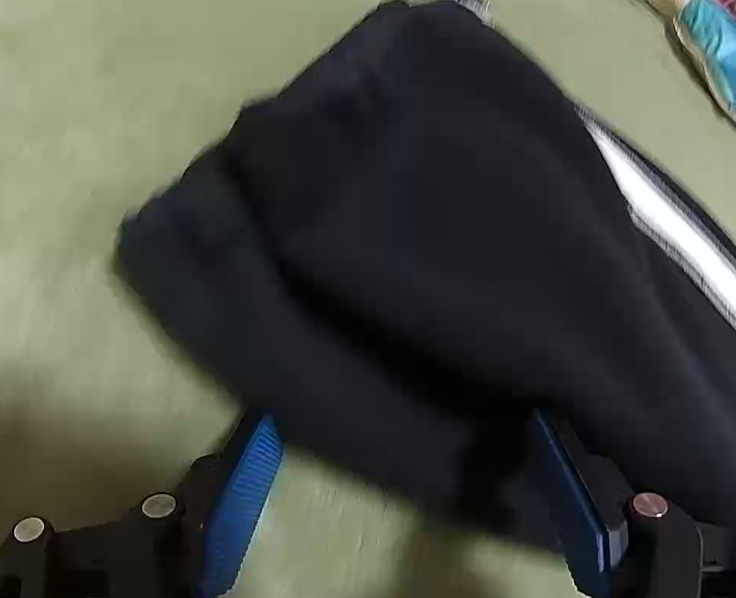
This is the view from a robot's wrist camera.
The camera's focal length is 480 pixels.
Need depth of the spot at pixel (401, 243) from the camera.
11.6 cm from the camera.

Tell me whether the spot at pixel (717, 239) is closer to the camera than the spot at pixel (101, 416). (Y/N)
N

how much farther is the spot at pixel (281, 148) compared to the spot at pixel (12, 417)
Just about 4.2 cm.

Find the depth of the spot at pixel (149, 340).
10.2 cm from the camera.

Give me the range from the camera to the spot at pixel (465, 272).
Approximately 11.5 cm.

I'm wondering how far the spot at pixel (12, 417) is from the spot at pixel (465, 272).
About 11.1 cm apart.

